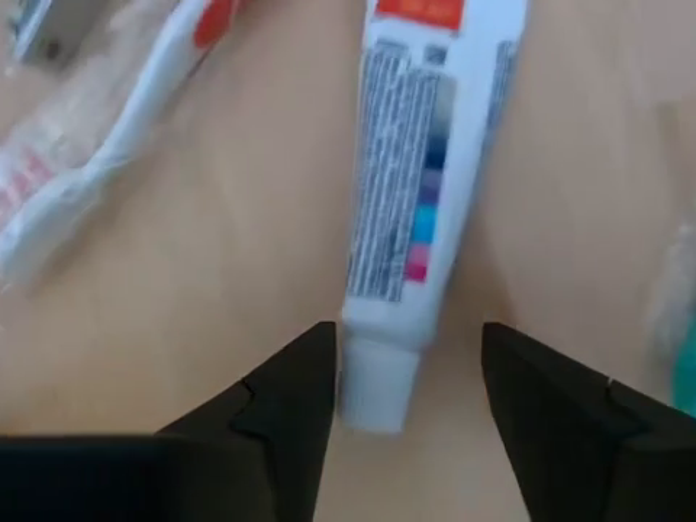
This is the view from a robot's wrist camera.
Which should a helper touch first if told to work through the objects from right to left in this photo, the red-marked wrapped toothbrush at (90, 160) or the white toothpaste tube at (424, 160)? The white toothpaste tube.
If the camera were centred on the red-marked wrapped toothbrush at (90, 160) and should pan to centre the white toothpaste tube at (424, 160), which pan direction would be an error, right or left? Left.
